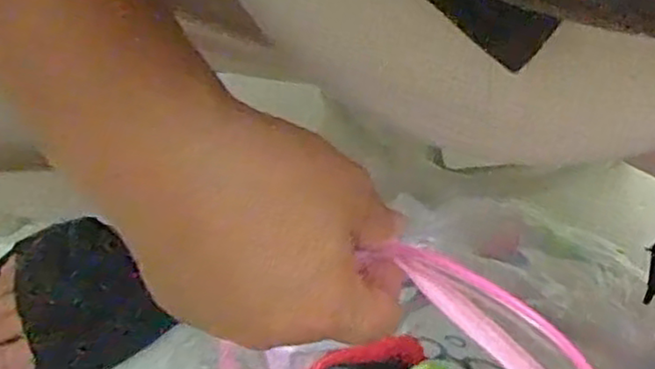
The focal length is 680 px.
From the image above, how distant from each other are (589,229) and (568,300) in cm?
6.9

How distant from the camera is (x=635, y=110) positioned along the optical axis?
20.5cm

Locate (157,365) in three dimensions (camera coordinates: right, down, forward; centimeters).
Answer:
(-11.3, 12.4, 49.5)

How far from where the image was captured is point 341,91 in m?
0.263

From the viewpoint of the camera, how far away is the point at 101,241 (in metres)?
0.523

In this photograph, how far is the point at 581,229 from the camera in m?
0.407

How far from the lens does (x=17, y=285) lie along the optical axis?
1.674 ft

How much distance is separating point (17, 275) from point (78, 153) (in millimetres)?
219

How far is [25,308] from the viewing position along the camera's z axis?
50.4 cm

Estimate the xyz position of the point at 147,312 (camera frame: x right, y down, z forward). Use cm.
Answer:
(-12.6, 9.2, 51.9)

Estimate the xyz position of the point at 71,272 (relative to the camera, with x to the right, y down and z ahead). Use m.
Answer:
(-0.176, 0.062, 0.516)

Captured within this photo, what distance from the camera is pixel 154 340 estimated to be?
1.675 ft

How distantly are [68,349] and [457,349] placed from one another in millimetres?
276

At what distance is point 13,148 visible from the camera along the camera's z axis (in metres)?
0.330

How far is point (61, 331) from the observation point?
507 millimetres
